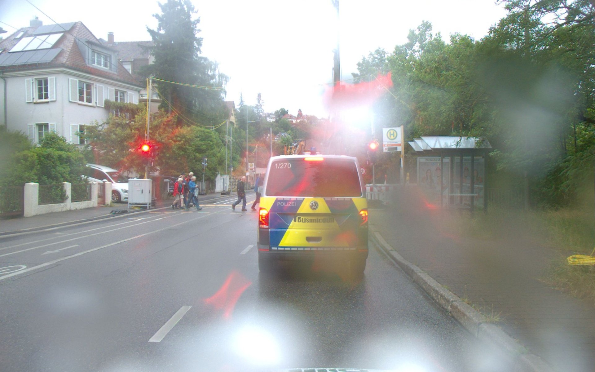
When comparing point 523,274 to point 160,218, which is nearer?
point 523,274

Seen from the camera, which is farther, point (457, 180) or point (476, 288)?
point (457, 180)

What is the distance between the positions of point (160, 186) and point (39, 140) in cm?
1102

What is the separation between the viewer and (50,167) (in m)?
19.9

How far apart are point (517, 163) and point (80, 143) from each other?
96.6 ft

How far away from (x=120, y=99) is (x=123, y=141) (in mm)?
12443

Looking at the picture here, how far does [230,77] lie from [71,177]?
45913mm

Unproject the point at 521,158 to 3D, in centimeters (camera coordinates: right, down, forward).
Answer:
(826, -89, 1888)

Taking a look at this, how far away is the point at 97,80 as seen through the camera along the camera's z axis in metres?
37.4

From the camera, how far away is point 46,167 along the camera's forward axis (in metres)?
19.7

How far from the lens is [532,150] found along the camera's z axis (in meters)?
19.1

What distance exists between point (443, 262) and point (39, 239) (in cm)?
987

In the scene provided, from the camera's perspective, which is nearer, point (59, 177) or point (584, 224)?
point (584, 224)

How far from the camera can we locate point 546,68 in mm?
12795

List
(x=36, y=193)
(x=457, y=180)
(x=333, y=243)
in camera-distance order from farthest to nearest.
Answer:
(x=457, y=180) > (x=36, y=193) > (x=333, y=243)

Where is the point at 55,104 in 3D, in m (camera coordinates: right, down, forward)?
(-17.11, -5.17, 34.67)

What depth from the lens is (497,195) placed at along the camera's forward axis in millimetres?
23431

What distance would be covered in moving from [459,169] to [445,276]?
13.1 m

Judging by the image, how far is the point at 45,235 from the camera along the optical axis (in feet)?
43.8

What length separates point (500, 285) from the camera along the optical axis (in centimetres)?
678

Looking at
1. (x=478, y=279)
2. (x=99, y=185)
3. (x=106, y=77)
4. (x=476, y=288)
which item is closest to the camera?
(x=476, y=288)

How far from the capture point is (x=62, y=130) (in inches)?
1360

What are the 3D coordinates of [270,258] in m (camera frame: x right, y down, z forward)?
(-0.50, 1.12, 7.78)
